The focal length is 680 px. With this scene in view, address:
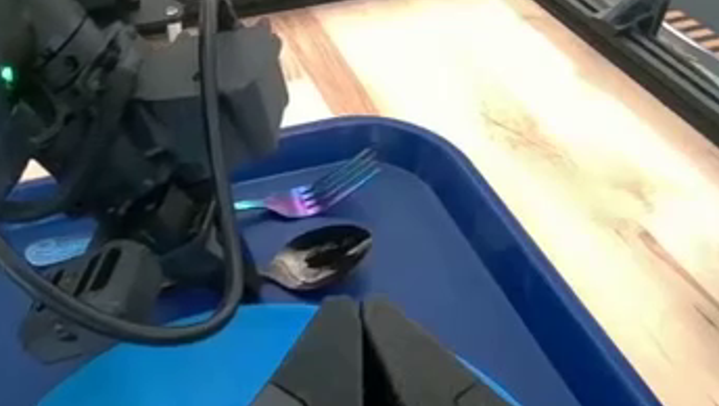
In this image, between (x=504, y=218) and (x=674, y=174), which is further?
(x=674, y=174)

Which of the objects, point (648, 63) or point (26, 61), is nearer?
point (26, 61)

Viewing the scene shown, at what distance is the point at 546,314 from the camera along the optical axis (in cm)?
34.0

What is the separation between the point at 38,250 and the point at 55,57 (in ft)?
0.563

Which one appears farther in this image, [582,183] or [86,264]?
[582,183]

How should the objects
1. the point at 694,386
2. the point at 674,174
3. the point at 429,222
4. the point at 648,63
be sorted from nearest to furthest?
the point at 694,386 → the point at 429,222 → the point at 674,174 → the point at 648,63

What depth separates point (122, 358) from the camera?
0.293 metres

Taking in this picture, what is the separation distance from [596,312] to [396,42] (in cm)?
28.6

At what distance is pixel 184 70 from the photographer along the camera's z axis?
25.1 cm

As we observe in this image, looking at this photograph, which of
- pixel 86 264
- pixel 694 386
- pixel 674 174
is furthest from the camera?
pixel 674 174

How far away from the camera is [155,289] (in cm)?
23.5

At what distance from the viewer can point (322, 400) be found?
0.223 ft

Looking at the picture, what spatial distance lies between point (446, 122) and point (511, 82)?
0.248ft

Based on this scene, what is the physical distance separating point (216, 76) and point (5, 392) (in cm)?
18.9

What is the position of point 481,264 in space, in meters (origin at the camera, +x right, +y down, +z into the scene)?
(0.066, 0.034, 0.380)

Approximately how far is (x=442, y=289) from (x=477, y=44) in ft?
0.876

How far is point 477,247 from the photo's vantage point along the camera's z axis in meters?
0.385

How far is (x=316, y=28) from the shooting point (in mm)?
571

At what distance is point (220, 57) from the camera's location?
0.255 meters

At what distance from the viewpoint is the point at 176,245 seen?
0.271 meters

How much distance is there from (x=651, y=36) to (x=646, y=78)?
1.94 inches

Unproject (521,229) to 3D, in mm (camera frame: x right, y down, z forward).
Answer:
(85, 14, 371)

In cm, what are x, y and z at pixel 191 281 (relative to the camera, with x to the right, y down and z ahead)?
(-7.8, 3.6, 30.4)
